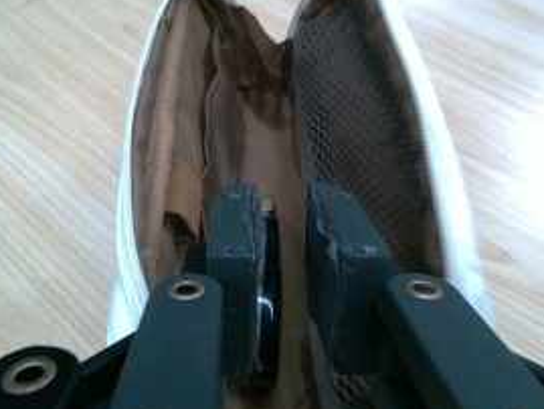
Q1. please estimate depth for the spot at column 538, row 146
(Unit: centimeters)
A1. Depth: 27.2 cm.

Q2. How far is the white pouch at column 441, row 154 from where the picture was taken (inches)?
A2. The camera is 4.8 in from the white pouch at column 441, row 154.

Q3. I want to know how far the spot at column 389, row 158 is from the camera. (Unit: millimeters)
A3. Close to 160 mm.

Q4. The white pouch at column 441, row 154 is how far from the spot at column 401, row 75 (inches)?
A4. Looks like 1.4 in.

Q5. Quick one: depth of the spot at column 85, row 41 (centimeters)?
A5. Its depth is about 32.2 cm.

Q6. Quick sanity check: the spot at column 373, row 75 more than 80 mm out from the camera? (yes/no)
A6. Yes.

